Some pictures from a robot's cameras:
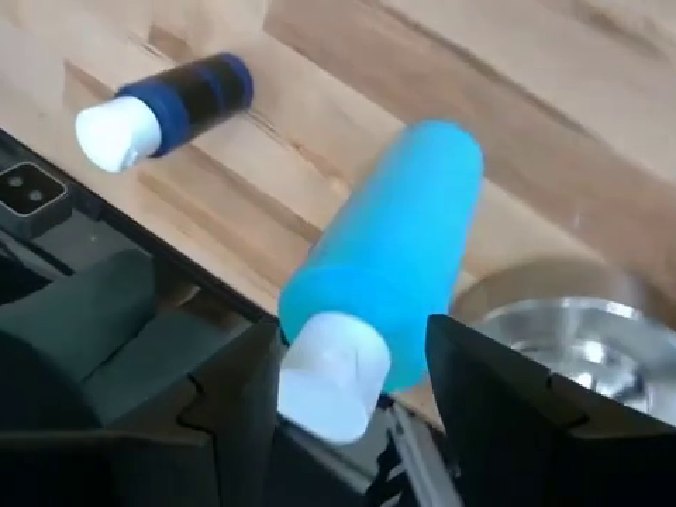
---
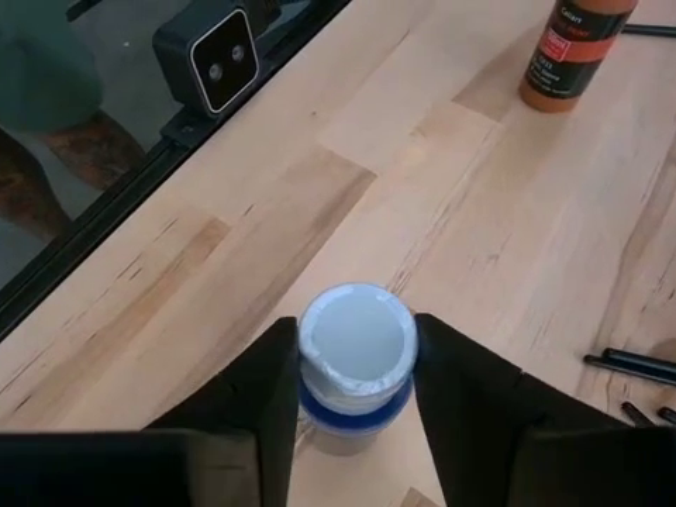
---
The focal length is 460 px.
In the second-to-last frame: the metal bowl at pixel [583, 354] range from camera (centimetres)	22.1
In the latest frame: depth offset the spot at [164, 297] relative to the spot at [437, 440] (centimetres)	11.9
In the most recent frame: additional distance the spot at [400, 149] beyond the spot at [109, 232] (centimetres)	3.4
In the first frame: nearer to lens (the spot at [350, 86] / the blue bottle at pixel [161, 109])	blue bottle at pixel [161, 109]
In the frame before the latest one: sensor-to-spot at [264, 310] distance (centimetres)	33.8
